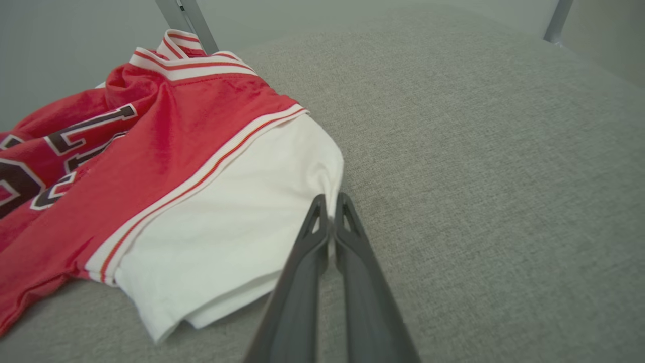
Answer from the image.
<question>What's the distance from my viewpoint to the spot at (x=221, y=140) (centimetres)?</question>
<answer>Approximately 17.1 centimetres.</answer>
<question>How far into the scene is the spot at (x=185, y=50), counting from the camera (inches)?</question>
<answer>Roughly 9.6 inches.</answer>
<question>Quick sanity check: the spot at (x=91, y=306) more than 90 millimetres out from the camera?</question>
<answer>yes</answer>
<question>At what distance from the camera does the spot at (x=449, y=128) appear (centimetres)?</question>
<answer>Its depth is about 16.7 centimetres.</answer>
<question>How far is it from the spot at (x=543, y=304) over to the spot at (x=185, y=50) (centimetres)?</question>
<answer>Close to 32.7 centimetres.</answer>
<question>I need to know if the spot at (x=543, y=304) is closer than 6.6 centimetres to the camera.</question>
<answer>no</answer>
